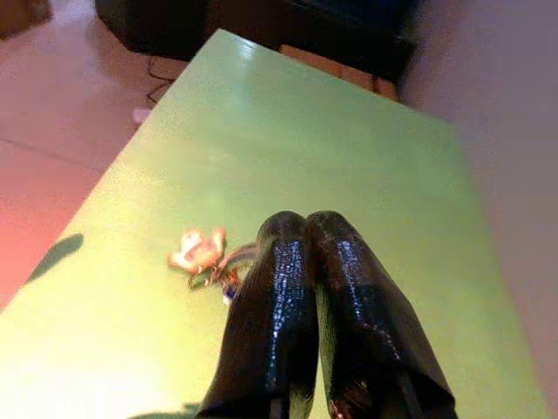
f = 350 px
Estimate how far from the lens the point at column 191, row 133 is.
39.9 cm.
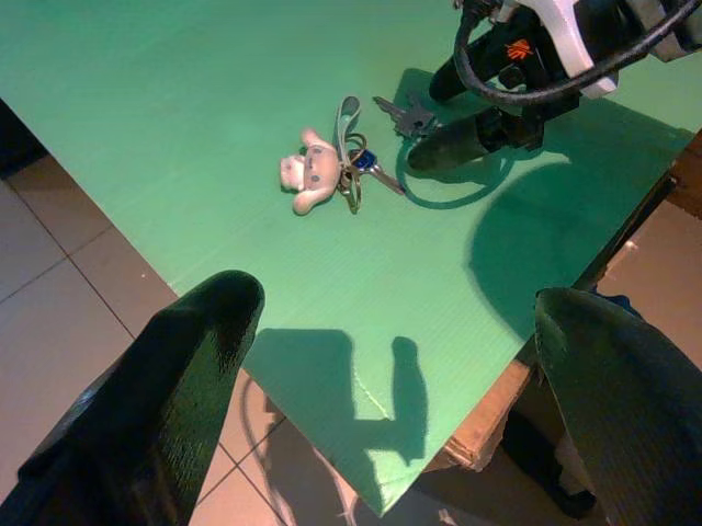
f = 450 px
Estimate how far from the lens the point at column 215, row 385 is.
8.0 cm.
